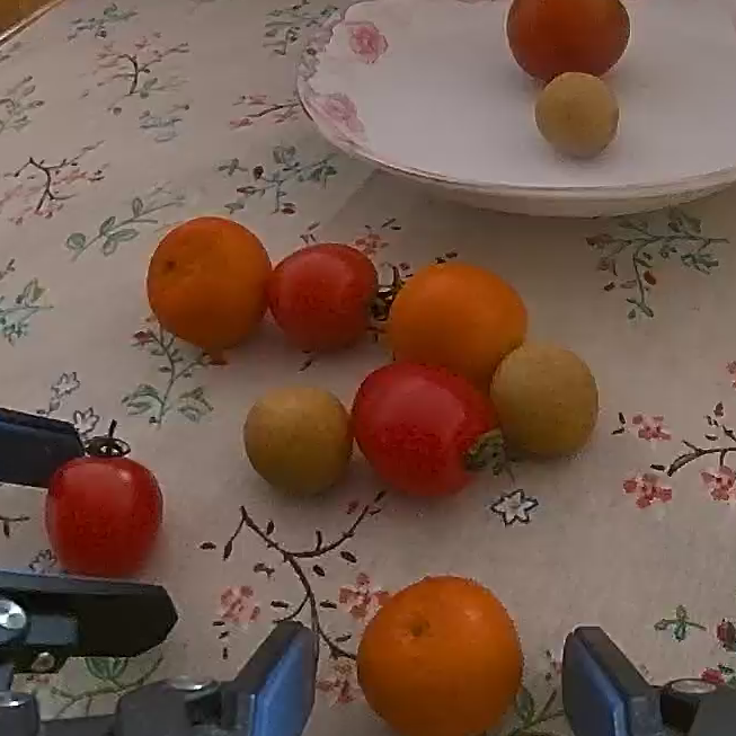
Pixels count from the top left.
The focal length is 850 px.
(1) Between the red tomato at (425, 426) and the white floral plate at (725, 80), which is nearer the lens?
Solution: the red tomato
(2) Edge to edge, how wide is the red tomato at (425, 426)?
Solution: approximately 0.029 meters
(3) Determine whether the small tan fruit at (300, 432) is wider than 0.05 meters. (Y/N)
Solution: N
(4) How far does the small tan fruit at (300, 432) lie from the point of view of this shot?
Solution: approximately 0.190 meters
